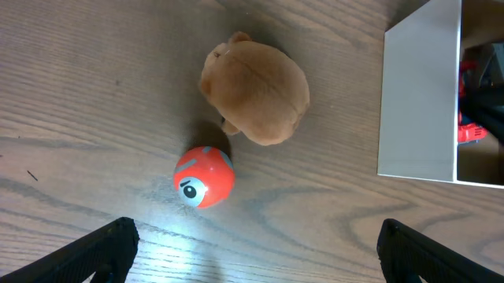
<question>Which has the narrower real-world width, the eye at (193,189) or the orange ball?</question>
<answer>eye</answer>
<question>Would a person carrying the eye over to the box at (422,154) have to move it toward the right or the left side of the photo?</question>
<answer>right</answer>
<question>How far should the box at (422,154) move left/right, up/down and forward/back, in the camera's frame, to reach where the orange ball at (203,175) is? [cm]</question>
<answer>left by 20.8, down by 1.7, back by 2.5</answer>
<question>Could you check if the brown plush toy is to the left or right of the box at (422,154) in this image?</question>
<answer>left</answer>
